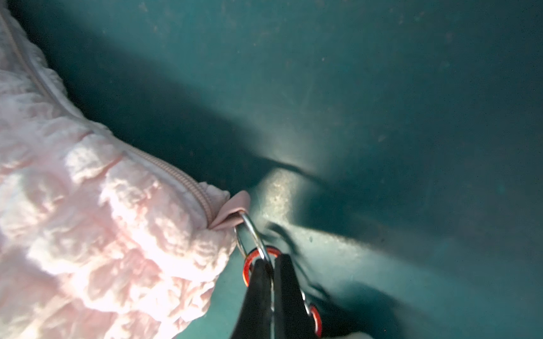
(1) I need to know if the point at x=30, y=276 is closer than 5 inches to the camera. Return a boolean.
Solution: True
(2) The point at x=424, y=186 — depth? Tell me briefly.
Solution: From where the picture was taken, the point at x=424, y=186 is about 3.5 inches away.
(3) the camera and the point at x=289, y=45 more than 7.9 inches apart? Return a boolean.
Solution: False
